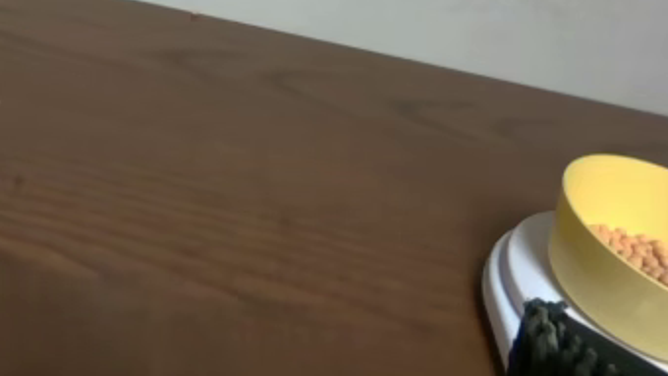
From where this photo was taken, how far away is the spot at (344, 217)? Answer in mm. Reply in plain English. The camera is 399 mm from the spot at (344, 217).
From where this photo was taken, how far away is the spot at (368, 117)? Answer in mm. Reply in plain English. The camera is 513 mm from the spot at (368, 117).
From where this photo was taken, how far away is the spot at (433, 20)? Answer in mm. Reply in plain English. The camera is 614 mm from the spot at (433, 20).
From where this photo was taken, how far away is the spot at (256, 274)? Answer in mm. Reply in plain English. The camera is 336 mm from the spot at (256, 274).
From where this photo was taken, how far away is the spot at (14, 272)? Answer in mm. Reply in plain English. The camera is 285 mm from the spot at (14, 272).
